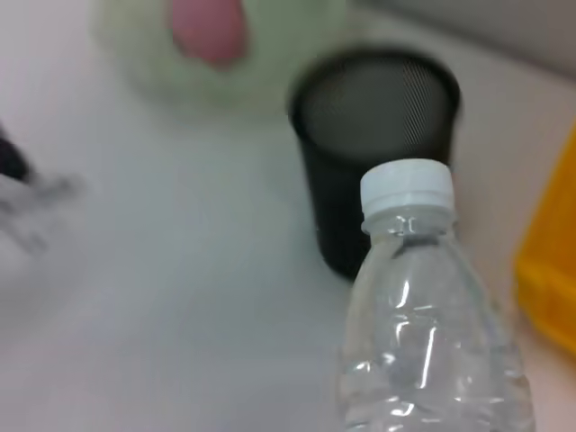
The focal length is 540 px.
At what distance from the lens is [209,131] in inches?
16.58

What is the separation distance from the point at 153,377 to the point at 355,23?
334mm

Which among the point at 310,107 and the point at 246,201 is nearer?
the point at 310,107

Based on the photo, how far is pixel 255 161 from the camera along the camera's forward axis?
396mm

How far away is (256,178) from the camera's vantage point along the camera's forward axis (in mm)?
386

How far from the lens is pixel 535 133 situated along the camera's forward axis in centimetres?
37.7

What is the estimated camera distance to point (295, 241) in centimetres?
34.8

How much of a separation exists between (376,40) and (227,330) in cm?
27.8

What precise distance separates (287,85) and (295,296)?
0.194 m

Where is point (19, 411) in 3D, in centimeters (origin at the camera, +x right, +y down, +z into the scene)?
(-15.2, 10.7, 30.4)

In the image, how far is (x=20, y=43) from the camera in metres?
0.527

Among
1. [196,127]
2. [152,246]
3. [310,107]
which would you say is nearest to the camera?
[310,107]

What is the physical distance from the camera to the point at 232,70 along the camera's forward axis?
45.3cm

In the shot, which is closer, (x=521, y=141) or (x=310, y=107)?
(x=310, y=107)

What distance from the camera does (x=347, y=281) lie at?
325mm

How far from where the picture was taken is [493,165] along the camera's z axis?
36.5cm

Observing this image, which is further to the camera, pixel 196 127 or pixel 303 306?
pixel 196 127

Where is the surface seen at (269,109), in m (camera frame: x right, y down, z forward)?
(-0.019, -0.085, 0.428)

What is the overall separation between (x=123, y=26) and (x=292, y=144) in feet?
0.621

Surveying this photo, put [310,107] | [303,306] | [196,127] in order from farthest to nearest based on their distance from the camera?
[196,127], [303,306], [310,107]

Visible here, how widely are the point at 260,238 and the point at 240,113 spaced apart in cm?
12.3

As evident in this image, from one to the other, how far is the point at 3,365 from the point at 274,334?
16.1 cm

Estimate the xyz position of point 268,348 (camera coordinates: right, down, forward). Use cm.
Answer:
(-1.4, 7.4, 30.7)
